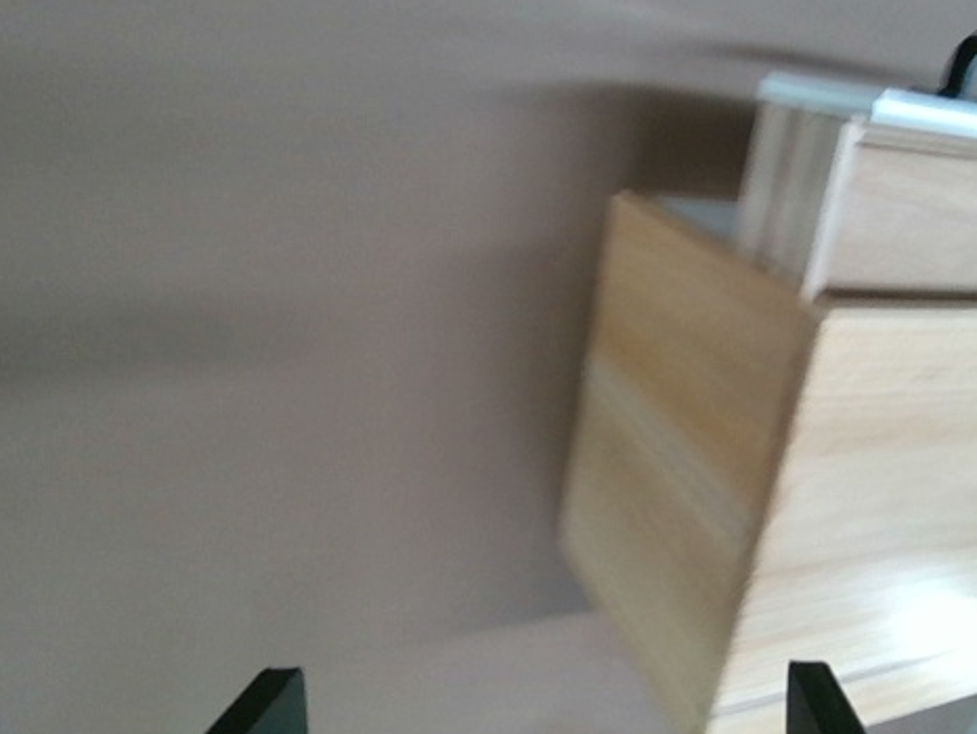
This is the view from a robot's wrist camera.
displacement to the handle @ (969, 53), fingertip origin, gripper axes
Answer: right 174 mm / up 186 mm / forward 213 mm
